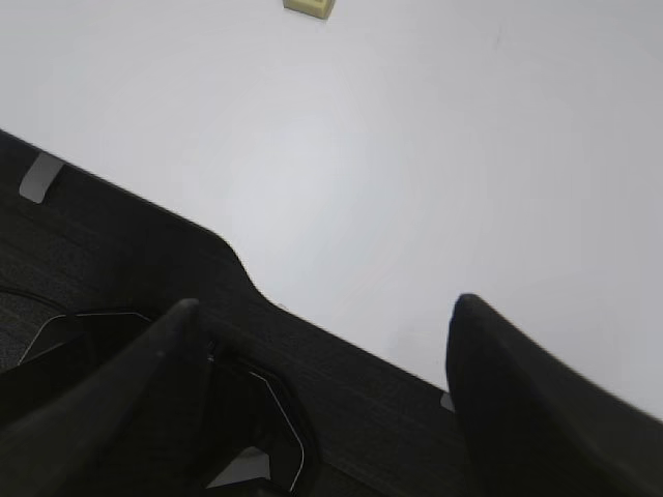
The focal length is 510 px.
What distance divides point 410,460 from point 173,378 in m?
0.906

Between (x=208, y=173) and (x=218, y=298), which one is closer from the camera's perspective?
(x=208, y=173)

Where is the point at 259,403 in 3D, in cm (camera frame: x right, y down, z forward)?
(-12.2, 28.5, 83.7)

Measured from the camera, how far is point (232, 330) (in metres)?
0.970

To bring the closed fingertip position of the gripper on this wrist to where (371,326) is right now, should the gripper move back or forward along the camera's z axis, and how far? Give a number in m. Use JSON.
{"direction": "forward", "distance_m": 0.181}

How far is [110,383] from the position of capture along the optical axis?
8.3 cm

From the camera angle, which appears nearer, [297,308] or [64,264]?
[297,308]

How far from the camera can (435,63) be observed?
35.0cm

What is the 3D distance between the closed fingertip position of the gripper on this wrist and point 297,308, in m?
0.188

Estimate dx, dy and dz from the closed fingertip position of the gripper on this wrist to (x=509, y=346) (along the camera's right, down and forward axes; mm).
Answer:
(33, -4, -28)

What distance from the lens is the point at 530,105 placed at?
0.339 m

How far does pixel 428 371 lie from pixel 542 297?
81 mm

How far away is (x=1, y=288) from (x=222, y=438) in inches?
21.82

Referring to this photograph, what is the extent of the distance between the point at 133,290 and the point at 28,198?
0.968ft

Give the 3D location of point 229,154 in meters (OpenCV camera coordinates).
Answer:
(-0.069, -0.049, 0.335)

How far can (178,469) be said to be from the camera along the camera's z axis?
4.01 inches

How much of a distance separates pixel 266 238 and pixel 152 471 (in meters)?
0.234

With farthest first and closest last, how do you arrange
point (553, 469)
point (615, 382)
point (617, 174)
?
point (617, 174)
point (615, 382)
point (553, 469)

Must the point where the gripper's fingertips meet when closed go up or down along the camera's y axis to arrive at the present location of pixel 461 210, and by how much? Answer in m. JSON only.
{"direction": "up", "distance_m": 0.037}

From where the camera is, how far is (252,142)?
337mm

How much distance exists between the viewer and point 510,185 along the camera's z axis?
32.4cm

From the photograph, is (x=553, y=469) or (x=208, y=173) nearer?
(x=553, y=469)

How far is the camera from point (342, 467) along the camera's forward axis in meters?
0.902

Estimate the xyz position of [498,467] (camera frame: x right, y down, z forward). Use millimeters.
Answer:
(30, 43, 93)

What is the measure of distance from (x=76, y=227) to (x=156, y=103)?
0.789m

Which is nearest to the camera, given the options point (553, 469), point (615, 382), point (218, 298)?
point (553, 469)

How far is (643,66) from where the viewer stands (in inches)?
13.59
